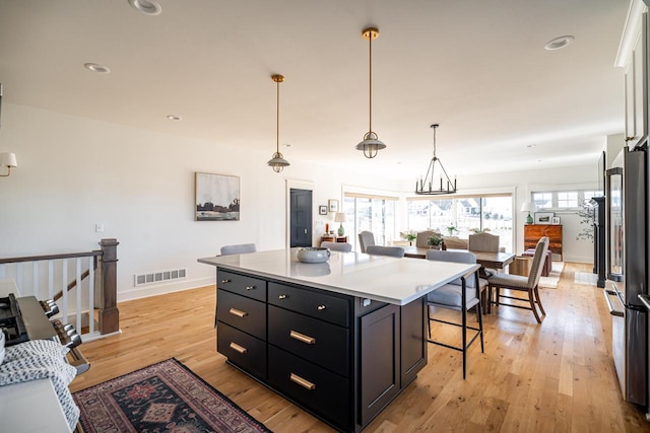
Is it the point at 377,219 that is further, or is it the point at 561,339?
the point at 377,219

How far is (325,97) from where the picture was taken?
3.23m

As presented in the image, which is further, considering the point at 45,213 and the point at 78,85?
the point at 45,213

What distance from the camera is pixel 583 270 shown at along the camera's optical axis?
670 cm

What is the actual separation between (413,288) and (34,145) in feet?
14.7

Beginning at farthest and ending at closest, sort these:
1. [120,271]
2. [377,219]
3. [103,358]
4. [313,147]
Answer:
[377,219], [313,147], [120,271], [103,358]

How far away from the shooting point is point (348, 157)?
6.48m

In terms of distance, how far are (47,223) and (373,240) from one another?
4.45 m

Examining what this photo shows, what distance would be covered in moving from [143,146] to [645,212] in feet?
17.4

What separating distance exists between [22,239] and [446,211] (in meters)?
9.76

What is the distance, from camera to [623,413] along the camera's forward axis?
6.31 ft

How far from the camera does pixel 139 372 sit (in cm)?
242

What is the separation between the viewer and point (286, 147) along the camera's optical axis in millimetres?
5484

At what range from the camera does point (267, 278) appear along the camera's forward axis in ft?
6.94

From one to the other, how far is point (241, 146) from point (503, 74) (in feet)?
13.4

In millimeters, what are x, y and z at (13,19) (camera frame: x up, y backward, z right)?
(1247, -1960, -1970)

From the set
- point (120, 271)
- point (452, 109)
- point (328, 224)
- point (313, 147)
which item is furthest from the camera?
point (328, 224)

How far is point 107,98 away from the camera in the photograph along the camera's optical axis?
3262mm

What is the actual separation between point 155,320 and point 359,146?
304 centimetres

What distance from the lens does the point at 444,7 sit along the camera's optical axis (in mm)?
1828

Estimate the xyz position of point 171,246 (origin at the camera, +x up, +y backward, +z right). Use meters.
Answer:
(-0.47, -4.74, -2.36)

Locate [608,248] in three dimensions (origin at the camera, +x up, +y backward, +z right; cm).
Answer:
(-25, -242, 222)

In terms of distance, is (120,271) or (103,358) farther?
(120,271)
